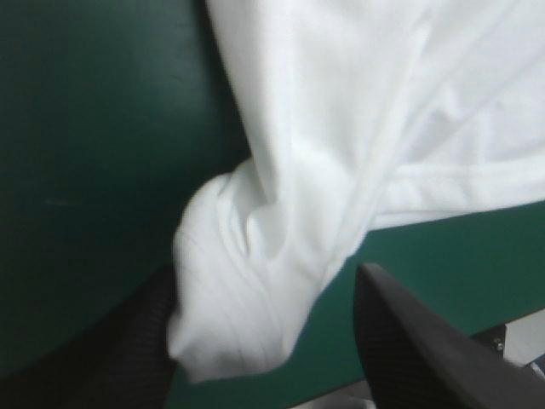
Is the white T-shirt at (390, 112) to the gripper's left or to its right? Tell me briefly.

right

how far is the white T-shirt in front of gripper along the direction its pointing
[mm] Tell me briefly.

Close to 36 millimeters.

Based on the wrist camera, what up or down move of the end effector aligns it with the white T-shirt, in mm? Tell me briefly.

Target offset 45 millimeters up.

